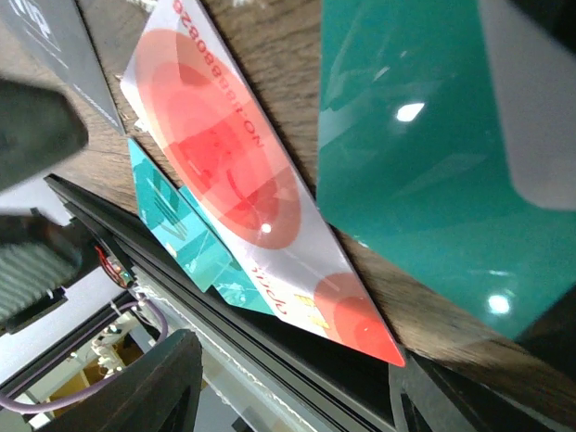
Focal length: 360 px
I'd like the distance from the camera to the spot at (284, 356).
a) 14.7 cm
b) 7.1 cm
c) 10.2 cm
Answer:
a) 14.7 cm
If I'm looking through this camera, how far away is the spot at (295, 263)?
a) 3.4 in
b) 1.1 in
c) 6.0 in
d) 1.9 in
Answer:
a) 3.4 in
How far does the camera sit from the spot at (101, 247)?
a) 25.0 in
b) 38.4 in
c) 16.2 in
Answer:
c) 16.2 in
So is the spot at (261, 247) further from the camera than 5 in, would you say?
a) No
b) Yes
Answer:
a) No
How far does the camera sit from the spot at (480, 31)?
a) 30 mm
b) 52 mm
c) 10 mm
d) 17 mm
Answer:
a) 30 mm
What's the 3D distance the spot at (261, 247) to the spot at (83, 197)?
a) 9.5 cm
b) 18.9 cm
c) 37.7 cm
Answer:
c) 37.7 cm
